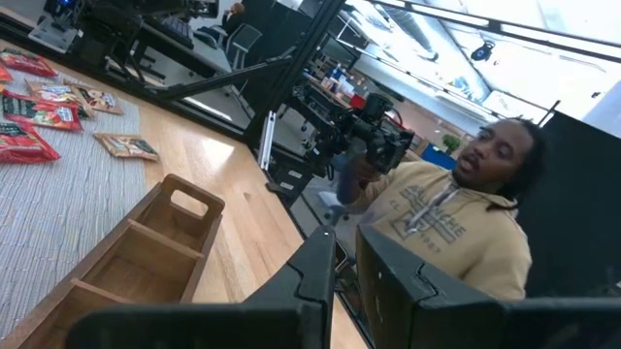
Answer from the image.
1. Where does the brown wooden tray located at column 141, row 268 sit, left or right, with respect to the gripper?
Left.
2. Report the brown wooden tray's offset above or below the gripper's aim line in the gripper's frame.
12.1 cm down.
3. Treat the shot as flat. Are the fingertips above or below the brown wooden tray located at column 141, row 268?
Above.
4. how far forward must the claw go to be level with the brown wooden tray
14.5 cm.
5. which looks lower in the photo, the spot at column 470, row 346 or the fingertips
The spot at column 470, row 346.
